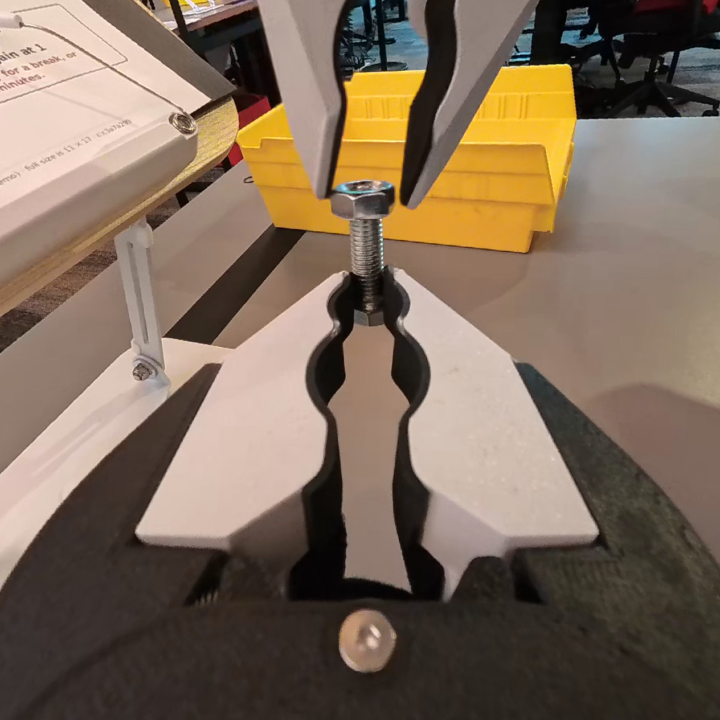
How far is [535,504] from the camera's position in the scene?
69 mm

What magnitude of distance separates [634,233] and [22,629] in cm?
46.5

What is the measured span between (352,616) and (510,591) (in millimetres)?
20

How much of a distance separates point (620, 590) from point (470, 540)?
0.062ft

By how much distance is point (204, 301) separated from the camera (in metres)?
0.41

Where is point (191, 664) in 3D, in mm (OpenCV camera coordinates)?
(-17, 31, 51)

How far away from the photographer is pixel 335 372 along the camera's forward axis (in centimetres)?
10.6

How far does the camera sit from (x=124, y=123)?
0.659 feet

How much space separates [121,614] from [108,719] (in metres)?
0.01

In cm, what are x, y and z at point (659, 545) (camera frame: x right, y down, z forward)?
(4.1, 2.5, 6.3)

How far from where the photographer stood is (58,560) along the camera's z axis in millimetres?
64

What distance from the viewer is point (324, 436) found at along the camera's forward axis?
0.08m

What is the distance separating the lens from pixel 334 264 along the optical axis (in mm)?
425

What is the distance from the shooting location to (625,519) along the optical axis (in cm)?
6.7

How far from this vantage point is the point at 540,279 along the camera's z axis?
1.206ft

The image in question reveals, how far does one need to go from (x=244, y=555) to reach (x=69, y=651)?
21 millimetres

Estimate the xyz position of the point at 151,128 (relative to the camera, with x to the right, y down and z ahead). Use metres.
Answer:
(-0.091, -0.102, 0.194)
